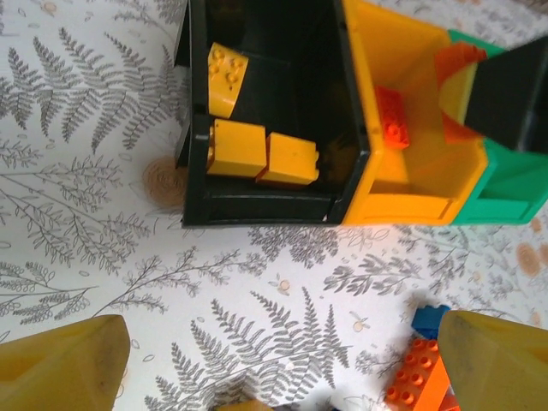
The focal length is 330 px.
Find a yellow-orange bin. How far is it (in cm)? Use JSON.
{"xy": [421, 183], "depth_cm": 32.6}
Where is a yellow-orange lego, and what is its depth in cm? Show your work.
Position in the image: (227, 66)
Edges: (212, 115), (231, 50)
Size in the image = √((231 - 212)² + (115 - 50)²) = 68 px
Real size ≈ 5.8 cm
Distance = focal length · real size / size in the image = 330 · 5.8 / 68 = 28.1 cm
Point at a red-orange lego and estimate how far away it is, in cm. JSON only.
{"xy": [419, 387], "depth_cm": 24.9}
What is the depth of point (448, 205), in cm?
29.3
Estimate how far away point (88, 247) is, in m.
0.21
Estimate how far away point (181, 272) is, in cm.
23.2
